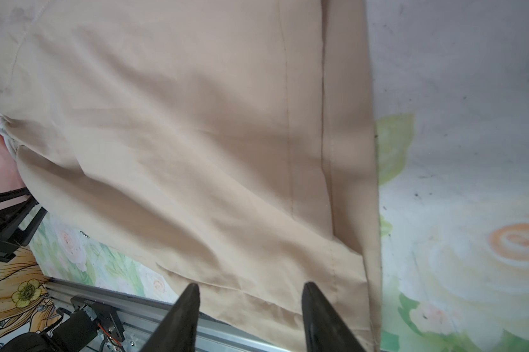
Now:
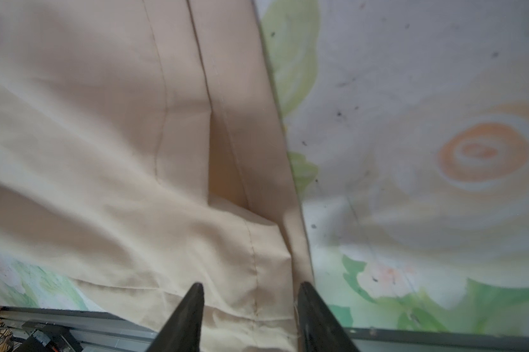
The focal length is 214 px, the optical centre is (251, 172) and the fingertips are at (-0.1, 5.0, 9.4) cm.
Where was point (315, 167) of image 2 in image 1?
[390, 225]
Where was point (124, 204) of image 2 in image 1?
[228, 220]
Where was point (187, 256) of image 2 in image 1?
[277, 269]
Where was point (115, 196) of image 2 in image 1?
[222, 213]
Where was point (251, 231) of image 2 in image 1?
[334, 257]
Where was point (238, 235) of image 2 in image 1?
[321, 258]
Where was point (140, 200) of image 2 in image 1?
[241, 219]
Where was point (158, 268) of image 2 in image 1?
[244, 273]
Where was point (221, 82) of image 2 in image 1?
[334, 149]
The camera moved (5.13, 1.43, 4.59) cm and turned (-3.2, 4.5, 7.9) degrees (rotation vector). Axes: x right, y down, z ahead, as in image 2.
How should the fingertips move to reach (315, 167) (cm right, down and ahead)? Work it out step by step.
In image 1: (390, 225)
Lens distortion: small
With the camera's turn undone = (390, 225) rotated by (3.2, -4.5, -7.9) degrees = (371, 193)
Shift in x = 371 − 315 = 56 px
Pixels from centre = 371 − 251 = 120 px
Depth = (focal length × move right − pixels from centre × move ahead) ÷ shift = (214 × 5.13 − 120 × 4.59) ÷ 56 = (1097.82 − 550.8) ÷ 56 = 547.02 ÷ 56 = 9.8 cm
Right of the camera = (x − centre x) × depth ÷ focal length = (315 − 251) × 9.8 ÷ 214 = 2.9 cm
Down from the camera = (y − centre y) × depth ÷ focal length = (167 − 172) × 9.8 ÷ 214 = -0.2 cm
Offset = (right, down, depth) − fingertips = (2.9, -0.2, 9.8) − (-0.1, 5.0, 9.4) = (3.0, -5.2, 0.4) cm
If I closed now, would that point be between the fingertips? no
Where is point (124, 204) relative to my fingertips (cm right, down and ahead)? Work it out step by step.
In image 1: (228, 220)
Lens distortion: small
With the camera's turn undone = (228, 220) rotated by (3.2, -4.5, -7.9) degrees = (217, 212)
Shift in x = 217 − 124 = 93 px
Pixels from centre = 217 − 251 = -34 px
Depth = (focal length × move right − pixels from centre × move ahead) ÷ shift = (214 × 5.13 − (-34) × 4.59) ÷ 93 = (1097.82 − (-156.06)) ÷ 93 = 1253.88 ÷ 93 = 13.5 cm
Right of the camera = (x − centre x) × depth ÷ focal length = (124 − 251) × 13.5 ÷ 214 = -8.0 cm
Down from the camera = (y − centre y) × depth ÷ focal length = (204 − 172) × 13.5 ÷ 214 = 2.0 cm
Offset = (right, down, depth) − fingertips = (-8.0, 2.0, 13.5) − (-0.1, 5.0, 9.4) = (-7.9, -3.0, 4.1) cm
If I closed now, would that point be between the fingertips? no
